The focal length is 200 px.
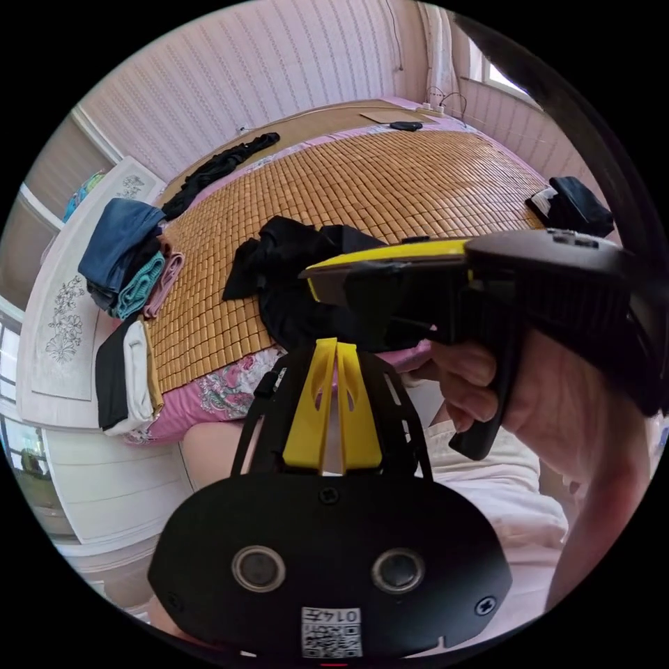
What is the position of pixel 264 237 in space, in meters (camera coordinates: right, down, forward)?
(-0.202, -0.285, 0.481)

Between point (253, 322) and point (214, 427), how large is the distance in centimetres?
30.6

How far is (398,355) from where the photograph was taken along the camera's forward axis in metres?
0.415

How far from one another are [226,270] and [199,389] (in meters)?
0.364

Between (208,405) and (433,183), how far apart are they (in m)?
0.987

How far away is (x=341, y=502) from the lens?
0.043 m

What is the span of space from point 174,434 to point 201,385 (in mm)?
278

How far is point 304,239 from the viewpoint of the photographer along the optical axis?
16.96 inches

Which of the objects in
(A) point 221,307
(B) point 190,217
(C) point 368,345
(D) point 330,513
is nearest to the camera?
(D) point 330,513

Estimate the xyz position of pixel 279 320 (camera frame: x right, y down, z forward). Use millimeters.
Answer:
(-132, -45, 435)

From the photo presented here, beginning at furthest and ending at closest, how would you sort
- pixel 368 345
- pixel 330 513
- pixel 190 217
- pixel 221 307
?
1. pixel 190 217
2. pixel 221 307
3. pixel 368 345
4. pixel 330 513

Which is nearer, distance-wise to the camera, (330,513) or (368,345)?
(330,513)

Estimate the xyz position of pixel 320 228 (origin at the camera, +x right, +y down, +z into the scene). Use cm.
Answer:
(-4.2, -29.0, 46.1)

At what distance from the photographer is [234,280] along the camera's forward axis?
0.497 meters

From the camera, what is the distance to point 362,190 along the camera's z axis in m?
0.534

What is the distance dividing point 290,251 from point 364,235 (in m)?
0.179

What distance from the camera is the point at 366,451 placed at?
6.4 cm

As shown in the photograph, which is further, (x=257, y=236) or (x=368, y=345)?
(x=257, y=236)

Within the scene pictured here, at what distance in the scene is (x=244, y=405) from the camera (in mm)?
438

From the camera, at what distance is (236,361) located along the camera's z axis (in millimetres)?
445

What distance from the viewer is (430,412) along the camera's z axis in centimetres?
86.3

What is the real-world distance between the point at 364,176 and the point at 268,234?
0.414 metres

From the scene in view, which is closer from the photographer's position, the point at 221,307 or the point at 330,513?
the point at 330,513
